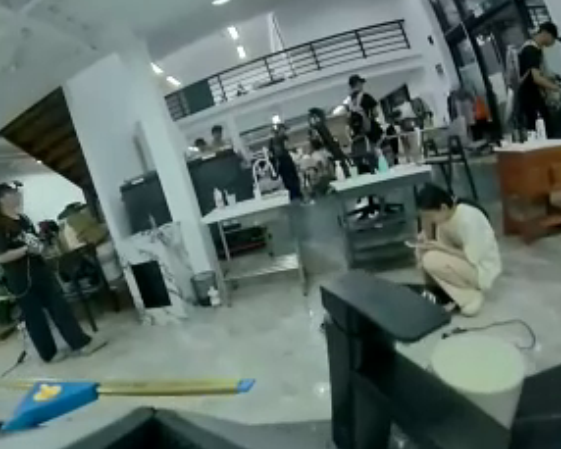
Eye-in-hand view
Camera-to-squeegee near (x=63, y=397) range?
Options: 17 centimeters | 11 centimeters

17 centimeters

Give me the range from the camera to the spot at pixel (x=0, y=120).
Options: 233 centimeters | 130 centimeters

233 centimeters

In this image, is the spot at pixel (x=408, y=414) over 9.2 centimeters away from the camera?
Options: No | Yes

Yes

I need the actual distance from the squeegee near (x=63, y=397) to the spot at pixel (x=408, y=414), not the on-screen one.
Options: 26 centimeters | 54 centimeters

26 centimeters

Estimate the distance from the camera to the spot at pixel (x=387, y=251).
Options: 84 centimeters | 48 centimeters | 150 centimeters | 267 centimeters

267 centimeters

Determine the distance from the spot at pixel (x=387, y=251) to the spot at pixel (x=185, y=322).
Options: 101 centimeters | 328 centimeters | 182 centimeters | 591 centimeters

182 centimeters

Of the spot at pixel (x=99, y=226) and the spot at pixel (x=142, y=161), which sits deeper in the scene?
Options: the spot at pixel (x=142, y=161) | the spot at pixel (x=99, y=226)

the spot at pixel (x=142, y=161)

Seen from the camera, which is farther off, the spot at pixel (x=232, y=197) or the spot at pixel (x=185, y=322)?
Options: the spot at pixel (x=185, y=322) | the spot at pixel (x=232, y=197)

the spot at pixel (x=232, y=197)

